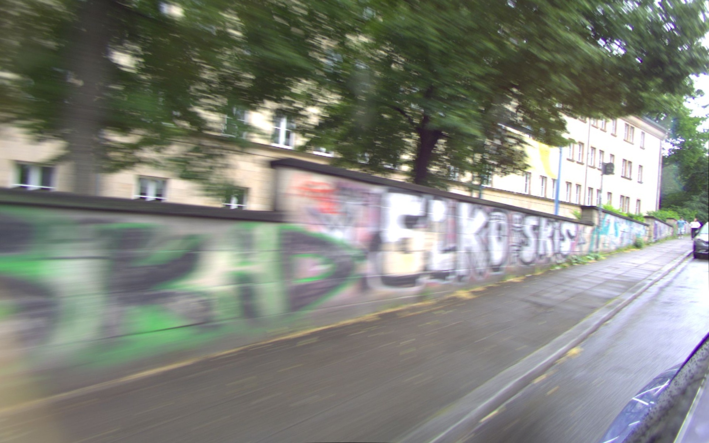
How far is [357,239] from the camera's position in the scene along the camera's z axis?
456 cm

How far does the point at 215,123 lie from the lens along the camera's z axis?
435 centimetres

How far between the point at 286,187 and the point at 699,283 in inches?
421

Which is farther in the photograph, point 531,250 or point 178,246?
point 531,250

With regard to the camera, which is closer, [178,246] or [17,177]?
[178,246]

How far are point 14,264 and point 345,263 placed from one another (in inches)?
116

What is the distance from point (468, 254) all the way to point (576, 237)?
6.35 meters

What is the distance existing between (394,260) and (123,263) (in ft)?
10.7

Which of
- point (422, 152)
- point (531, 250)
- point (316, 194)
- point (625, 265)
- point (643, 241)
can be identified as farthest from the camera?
point (643, 241)

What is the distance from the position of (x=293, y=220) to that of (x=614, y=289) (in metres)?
6.85

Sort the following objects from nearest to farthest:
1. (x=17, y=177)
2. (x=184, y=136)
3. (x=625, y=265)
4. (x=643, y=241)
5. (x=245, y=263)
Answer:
1. (x=245, y=263)
2. (x=184, y=136)
3. (x=625, y=265)
4. (x=17, y=177)
5. (x=643, y=241)

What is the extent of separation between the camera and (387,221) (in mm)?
4955

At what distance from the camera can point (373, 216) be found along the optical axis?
4724mm

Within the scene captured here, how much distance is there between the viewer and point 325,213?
13.7 ft

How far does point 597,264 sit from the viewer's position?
34.4 feet

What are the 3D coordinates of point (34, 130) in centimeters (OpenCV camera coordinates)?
(-367, -97, 426)

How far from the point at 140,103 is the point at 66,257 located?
1.73 m

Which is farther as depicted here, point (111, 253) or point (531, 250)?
point (531, 250)

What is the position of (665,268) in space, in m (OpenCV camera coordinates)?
(9.34, 1.45, 10.83)

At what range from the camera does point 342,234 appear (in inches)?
172

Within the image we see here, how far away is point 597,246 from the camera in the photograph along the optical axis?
12609 mm

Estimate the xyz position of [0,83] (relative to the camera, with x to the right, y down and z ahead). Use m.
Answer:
(-3.37, -1.23, 3.53)

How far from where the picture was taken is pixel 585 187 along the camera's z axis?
34.7 m
